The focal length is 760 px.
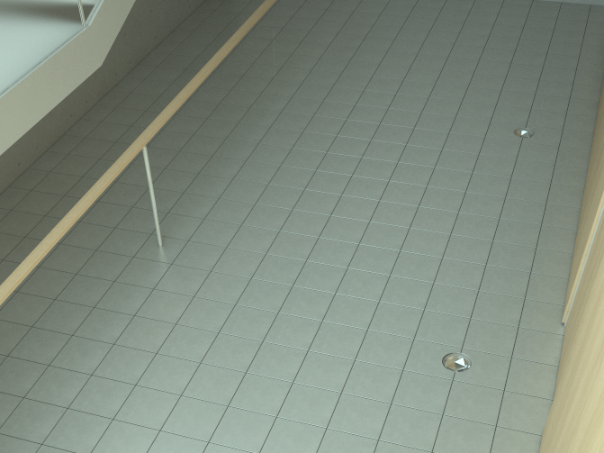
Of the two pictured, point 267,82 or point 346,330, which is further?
point 267,82

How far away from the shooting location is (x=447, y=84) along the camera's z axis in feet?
27.9

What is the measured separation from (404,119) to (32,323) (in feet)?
13.4

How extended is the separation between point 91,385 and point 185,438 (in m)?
0.82

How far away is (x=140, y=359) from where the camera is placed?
16.6 ft

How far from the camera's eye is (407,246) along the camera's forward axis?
614 cm

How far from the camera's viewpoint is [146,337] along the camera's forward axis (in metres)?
5.27

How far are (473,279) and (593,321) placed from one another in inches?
90.7

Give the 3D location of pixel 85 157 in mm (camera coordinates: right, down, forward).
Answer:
(-1969, -600, 7407)

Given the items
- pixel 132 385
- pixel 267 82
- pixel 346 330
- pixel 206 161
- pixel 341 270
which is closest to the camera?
pixel 132 385

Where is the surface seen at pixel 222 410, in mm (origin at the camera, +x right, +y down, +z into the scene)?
(-489, 1097, 4664)

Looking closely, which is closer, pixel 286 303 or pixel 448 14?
pixel 286 303

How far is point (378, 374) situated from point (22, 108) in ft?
8.47

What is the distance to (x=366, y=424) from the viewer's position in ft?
14.9

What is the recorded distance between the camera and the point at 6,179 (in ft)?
22.9

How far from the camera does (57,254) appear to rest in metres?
6.12

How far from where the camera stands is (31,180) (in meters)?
7.08

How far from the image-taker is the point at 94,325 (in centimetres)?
538

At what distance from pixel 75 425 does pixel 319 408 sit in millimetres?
1521

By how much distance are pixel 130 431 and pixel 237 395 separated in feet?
2.32

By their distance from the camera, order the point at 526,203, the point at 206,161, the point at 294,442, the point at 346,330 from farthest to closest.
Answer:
the point at 206,161 > the point at 526,203 > the point at 346,330 > the point at 294,442

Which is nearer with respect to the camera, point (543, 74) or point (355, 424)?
point (355, 424)

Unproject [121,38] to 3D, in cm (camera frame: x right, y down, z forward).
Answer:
(-185, -182, 868)
